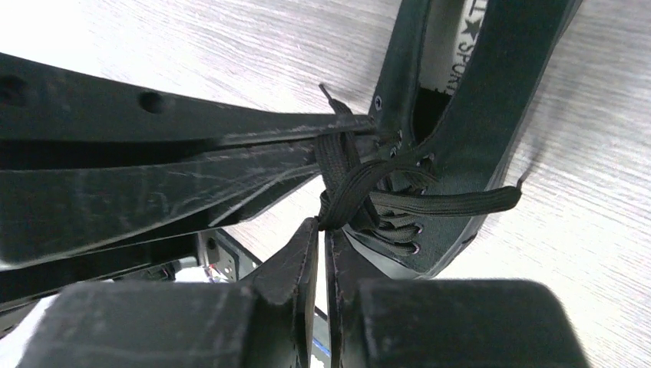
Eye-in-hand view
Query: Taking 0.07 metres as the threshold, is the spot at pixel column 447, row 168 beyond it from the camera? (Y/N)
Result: Y.
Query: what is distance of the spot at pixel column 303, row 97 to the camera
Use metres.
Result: The depth is 0.268 metres.
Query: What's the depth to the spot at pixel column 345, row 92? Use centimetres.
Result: I'd estimate 24.0 centimetres.
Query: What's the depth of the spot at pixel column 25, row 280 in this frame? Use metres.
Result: The depth is 0.086 metres.
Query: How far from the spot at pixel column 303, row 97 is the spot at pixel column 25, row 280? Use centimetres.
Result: They're about 21.4 centimetres apart.
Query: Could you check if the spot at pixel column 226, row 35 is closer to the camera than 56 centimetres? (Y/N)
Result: Y.
